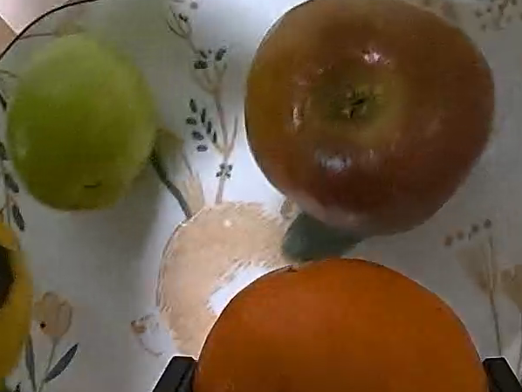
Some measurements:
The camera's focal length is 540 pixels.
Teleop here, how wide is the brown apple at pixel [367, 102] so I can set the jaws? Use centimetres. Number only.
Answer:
5.8
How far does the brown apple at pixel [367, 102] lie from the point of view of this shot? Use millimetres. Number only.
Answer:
114
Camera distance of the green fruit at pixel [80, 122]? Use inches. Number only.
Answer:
5.8
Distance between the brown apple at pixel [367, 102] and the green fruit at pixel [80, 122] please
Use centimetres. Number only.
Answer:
9.0
